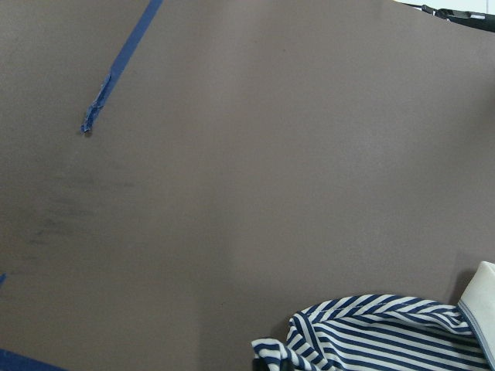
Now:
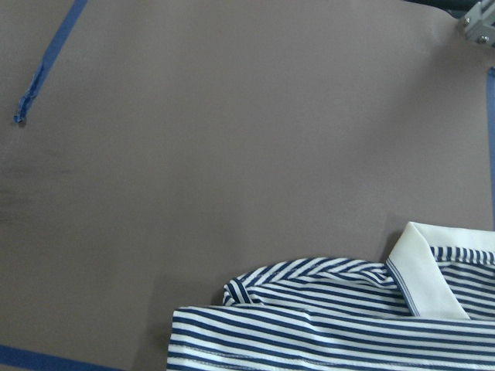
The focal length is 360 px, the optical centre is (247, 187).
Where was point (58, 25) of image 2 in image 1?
[127, 37]
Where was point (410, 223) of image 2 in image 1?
[484, 263]
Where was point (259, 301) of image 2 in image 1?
[326, 340]
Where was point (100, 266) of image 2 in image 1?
[160, 287]
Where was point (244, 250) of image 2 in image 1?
[307, 281]
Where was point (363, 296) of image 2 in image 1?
[434, 341]
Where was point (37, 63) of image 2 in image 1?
[105, 74]
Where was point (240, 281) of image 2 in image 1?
[305, 316]
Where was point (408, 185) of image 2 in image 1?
[479, 221]
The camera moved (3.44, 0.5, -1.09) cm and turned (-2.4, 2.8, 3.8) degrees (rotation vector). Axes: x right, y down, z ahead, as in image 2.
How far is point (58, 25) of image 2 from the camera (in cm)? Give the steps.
Match in image 1: (127, 37)
Lens distortion: small
Without the rotation = (127, 37) rotated by (2.4, -2.8, -3.8) degrees = (94, 25)
Disparity in x = 94 - 58 = 36 px
Pixels from centre = 94 - 247 = -153 px
Depth = (focal length × move right - pixels from centre × move ahead) / disparity = (360 × 3.44 - (-153) × (-1.09)) / 36 = (1238.4 - 166.77) / 36 = 1071.63 / 36 = 29.8 cm
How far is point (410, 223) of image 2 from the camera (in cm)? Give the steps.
Match in image 1: (484, 263)
Lens distortion: small
Without the rotation = (484, 263) rotated by (2.4, -2.8, -3.8) degrees = (462, 231)
Disparity in x = 462 - 410 = 52 px
Pixels from centre = 462 - 247 = 215 px
Depth = (focal length × move right - pixels from centre × move ahead) / disparity = (360 × 3.44 - 215 × (-1.09)) / 52 = (1238.4 - (-234.35)) / 52 = 1472.75 / 52 = 28.3 cm
